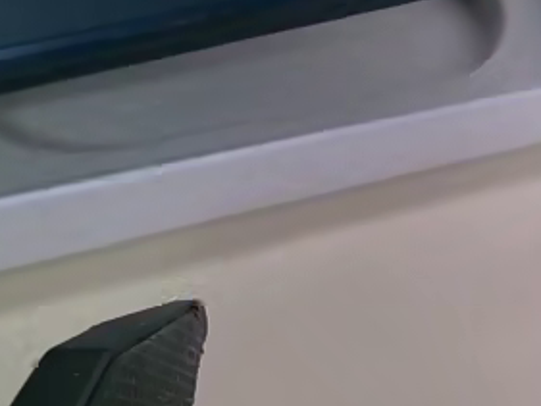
From the camera, how far is the point at (29, 385)? -> The depth of the point at (29, 385) is 2.9 inches.
Which one is farther, camera-wise: the point at (178, 4) or the point at (482, 29)? -> Of the two, the point at (178, 4) and the point at (482, 29), the farther is the point at (482, 29).
What's the camera depth reading for the point at (174, 304)? -> The distance from the camera to the point at (174, 304) is 3.9 inches.
Can you tell if the point at (470, 212) is more than 4 inches away from the camera? -> Yes.
checking depth order, the point at (168, 2) or the point at (497, 191) nearer the camera? -> Of the point at (168, 2) and the point at (497, 191), the lower depth value goes to the point at (168, 2).
Please determine how far apart the point at (174, 304) and the point at (482, 29) are. -> In the real scene, the point at (174, 304) and the point at (482, 29) are separated by 5.6 inches, point to point.
